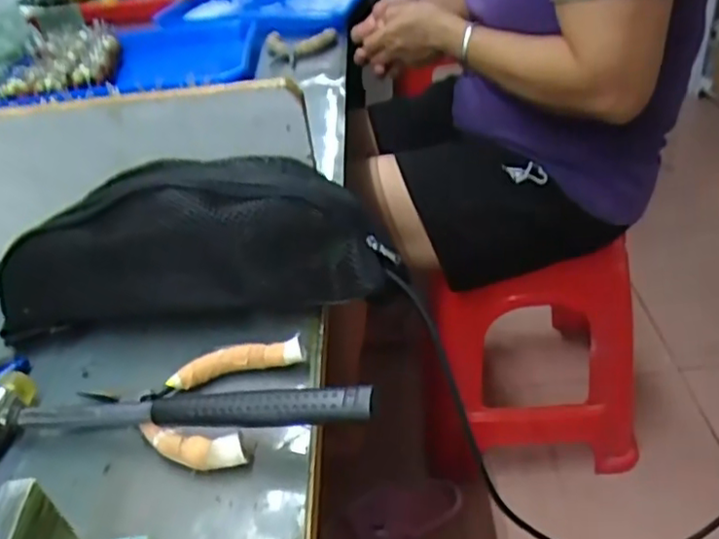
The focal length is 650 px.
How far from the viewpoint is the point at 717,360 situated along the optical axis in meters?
1.40

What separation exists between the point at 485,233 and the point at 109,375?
22.80 inches

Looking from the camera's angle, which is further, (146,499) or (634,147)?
(634,147)

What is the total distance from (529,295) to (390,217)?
0.814ft

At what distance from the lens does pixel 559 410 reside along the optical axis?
1110mm

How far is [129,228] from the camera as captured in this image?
43.8cm

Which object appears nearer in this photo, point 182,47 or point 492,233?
point 492,233

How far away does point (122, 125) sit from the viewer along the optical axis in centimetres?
51.3

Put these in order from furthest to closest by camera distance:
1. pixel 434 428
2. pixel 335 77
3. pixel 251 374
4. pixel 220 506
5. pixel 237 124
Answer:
1. pixel 434 428
2. pixel 335 77
3. pixel 237 124
4. pixel 251 374
5. pixel 220 506

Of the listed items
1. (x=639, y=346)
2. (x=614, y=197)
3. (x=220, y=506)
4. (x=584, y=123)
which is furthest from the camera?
(x=639, y=346)

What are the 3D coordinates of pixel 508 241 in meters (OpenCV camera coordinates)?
(0.211, -0.039, 0.902)

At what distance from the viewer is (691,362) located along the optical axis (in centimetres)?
139.2

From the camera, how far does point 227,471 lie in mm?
360

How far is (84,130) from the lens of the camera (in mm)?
509

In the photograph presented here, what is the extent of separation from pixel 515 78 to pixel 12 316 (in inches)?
23.06

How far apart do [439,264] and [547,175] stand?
0.646 feet

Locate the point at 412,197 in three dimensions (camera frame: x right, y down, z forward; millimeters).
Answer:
(75, -103, 911)

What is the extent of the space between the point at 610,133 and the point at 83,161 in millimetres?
583

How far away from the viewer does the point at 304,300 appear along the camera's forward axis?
44.5 cm

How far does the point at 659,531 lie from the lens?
123.7 centimetres

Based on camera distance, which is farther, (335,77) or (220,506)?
(335,77)

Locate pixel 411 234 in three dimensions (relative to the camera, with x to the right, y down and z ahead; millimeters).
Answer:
(75, -50, 930)

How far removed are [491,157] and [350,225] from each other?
53.2 centimetres
